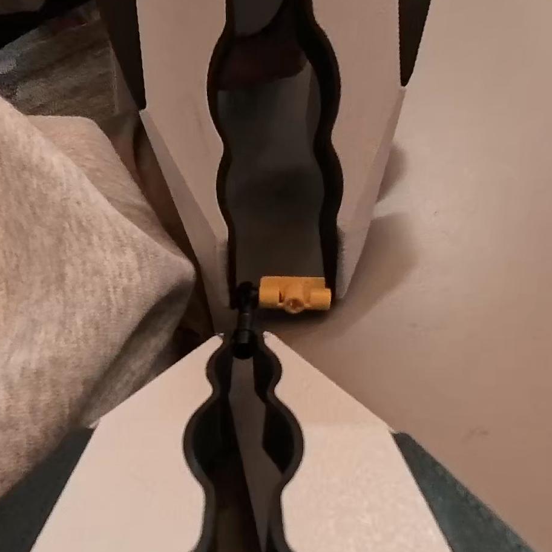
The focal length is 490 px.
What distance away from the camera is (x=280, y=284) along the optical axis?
6.65 inches

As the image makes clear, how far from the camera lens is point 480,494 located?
0.128 metres

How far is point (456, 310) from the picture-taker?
6.45 inches

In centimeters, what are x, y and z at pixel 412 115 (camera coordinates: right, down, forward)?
(5.4, -6.0, 22.0)

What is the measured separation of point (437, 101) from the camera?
0.725ft

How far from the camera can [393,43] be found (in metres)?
0.158

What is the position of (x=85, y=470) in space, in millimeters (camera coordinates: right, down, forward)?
(-33, 34, 78)

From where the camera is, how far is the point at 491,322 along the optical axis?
0.159 metres

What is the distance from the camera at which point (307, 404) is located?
0.099 meters

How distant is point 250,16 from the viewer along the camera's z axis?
0.639 feet

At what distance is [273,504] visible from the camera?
72 mm
